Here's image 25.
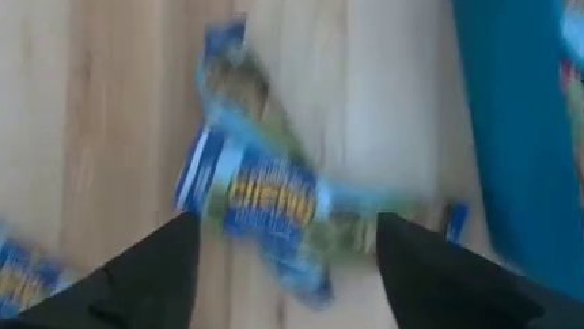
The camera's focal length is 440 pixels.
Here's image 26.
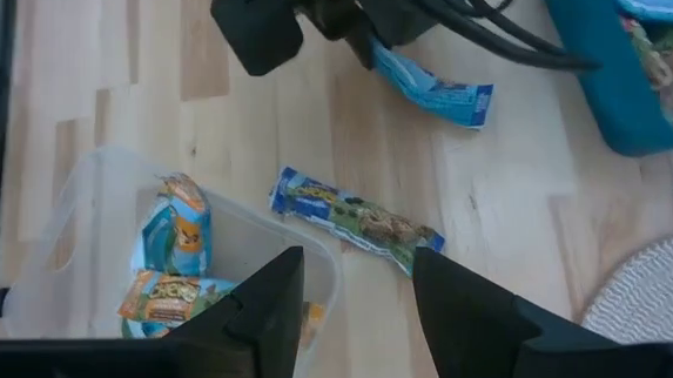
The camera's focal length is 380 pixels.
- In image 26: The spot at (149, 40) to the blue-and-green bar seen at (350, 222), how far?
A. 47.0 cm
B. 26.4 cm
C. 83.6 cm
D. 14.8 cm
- B.
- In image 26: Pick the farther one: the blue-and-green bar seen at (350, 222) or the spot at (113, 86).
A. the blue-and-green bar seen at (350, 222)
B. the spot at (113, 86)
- B.
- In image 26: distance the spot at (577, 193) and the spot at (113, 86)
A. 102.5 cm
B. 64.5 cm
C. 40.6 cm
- C.
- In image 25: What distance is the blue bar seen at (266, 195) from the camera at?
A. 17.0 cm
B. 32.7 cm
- A.
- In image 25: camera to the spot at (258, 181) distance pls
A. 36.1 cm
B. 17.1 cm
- B.
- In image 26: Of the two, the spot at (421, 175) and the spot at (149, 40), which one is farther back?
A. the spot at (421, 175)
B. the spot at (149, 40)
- B.
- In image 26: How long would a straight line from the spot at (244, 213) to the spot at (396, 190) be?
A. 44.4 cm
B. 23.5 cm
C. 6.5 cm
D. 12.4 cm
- D.
